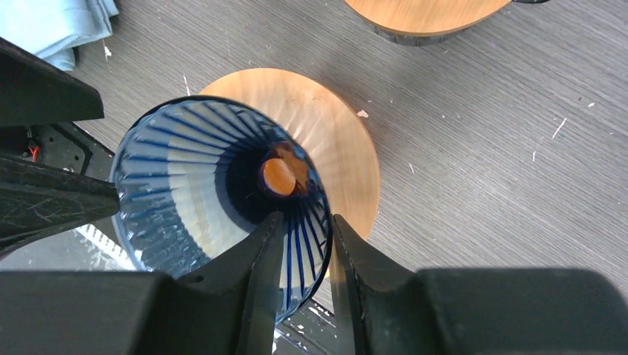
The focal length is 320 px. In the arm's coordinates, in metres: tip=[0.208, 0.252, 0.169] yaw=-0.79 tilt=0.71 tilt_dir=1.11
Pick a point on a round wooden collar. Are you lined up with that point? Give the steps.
Round wooden collar: pixel (333, 141)
Spot straight below the gripper: (306, 216)
Error right in the image ≈ 0.010 m
Error up in the image ≈ 0.035 m
Image right, in the arm's axes = (cos(yaw), sin(yaw)) = (cos(-0.79), sin(-0.79)) = (0.704, -0.710)
Image up, in the arm's axes = (-sin(yaw), cos(yaw)) = (0.710, 0.704)
Move = error right × image right + error up × image up = 0.010 × (0.704, -0.710) + 0.035 × (0.710, 0.704) = (0.032, 0.018) m
Goal = tip + move = (0.208, 0.252) + (0.032, 0.018) = (0.240, 0.270) m
Length of the move = √(0.032² + 0.018²) = 0.037 m
Lined up (within 0.02 m)? 0.037 ≥ 0.02, so no
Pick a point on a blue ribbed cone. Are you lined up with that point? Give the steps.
Blue ribbed cone: pixel (185, 170)
Spot straight below the gripper: (306, 216)
Error right in the image ≈ -0.055 m
Error up in the image ≈ 0.022 m
Image right, in the arm's axes = (cos(yaw), sin(yaw)) = (cos(-0.79), sin(-0.79)) = (0.704, -0.710)
Image up, in the arm's axes = (-sin(yaw), cos(yaw)) = (0.710, 0.704)
Move = error right × image right + error up × image up = -0.055 × (0.704, -0.710) + 0.022 × (0.710, 0.704) = (-0.023, 0.055) m
Goal = tip + move = (0.208, 0.252) + (-0.023, 0.055) = (0.185, 0.307) m
Length of the move = √((-0.023)² + 0.055²) = 0.060 m
Lined up (within 0.02 m)? 0.060 ≥ 0.02, so no
